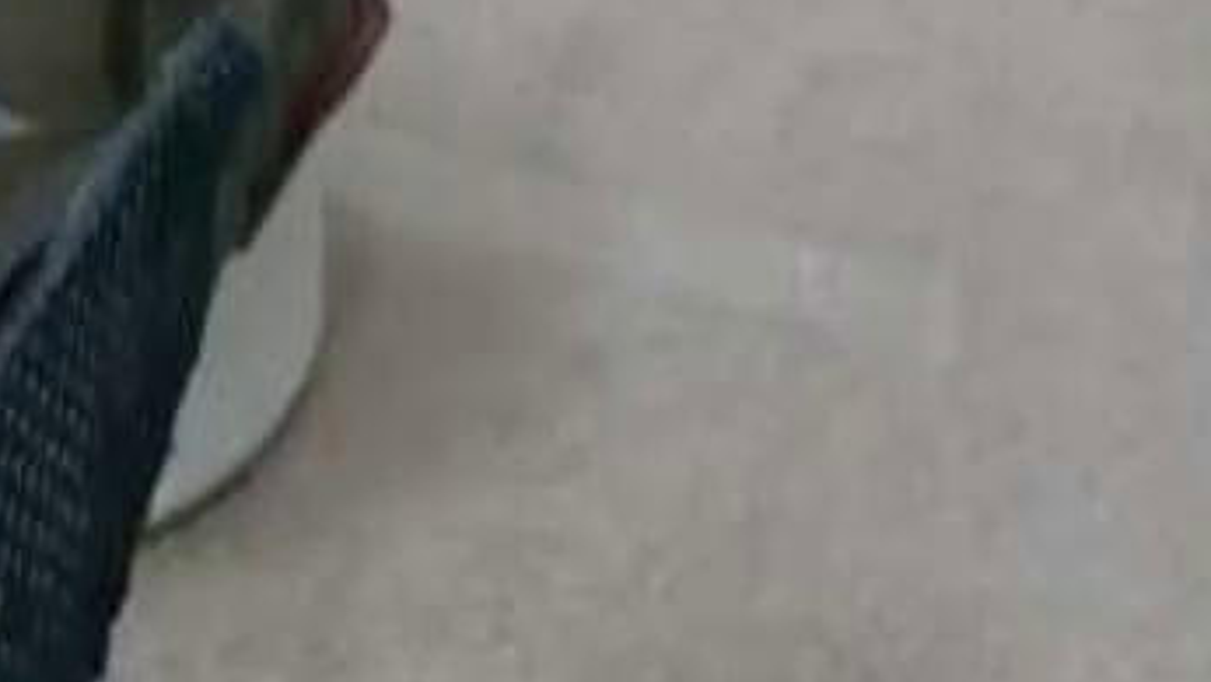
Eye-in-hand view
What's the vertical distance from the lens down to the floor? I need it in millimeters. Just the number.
403
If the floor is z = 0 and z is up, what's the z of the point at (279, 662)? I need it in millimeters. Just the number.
0
